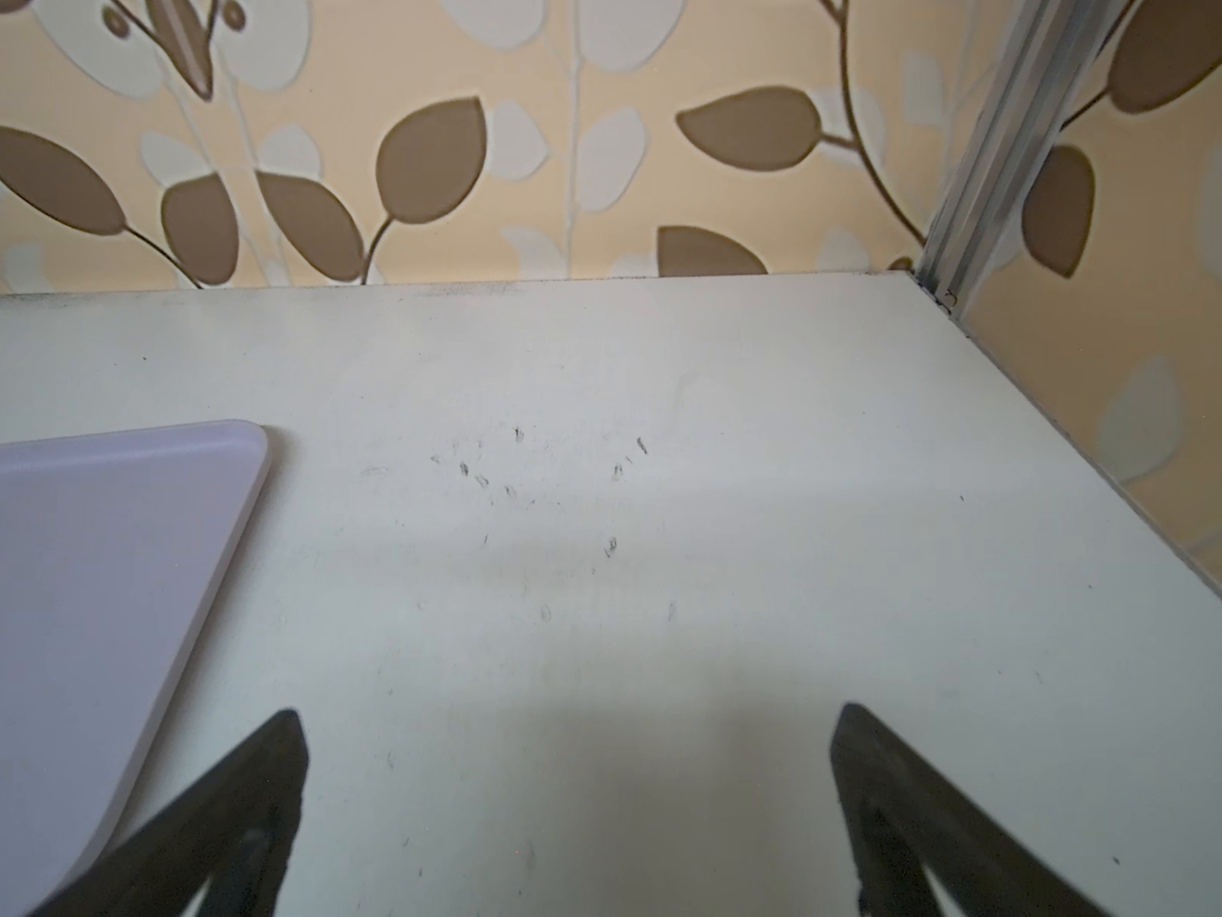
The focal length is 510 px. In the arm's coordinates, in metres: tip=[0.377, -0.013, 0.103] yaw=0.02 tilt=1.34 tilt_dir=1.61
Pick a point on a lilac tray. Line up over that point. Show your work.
Lilac tray: pixel (17, 575)
Where the gripper would land: (576, 881)
Error right in the image: about -0.260 m
Error up in the image: about 0.105 m
Image right, in the arm's axes = (cos(yaw), sin(yaw)) = (cos(0.02), sin(0.02)) = (1.000, 0.020)
Image up, in the arm's axes = (-sin(yaw), cos(yaw)) = (-0.020, 1.000)
Move = error right * image right + error up * image up = -0.260 * (1.000, 0.020) + 0.105 * (-0.020, 1.000) = (-0.262, 0.100) m
Goal = tip + move = (0.377, -0.013) + (-0.262, 0.100) = (0.115, 0.087) m
Length of the move = sqrt((-0.262)^2 + 0.100^2) = 0.280 m
Lined up already (within 0.02 m)? 0.280 >= 0.02, so no
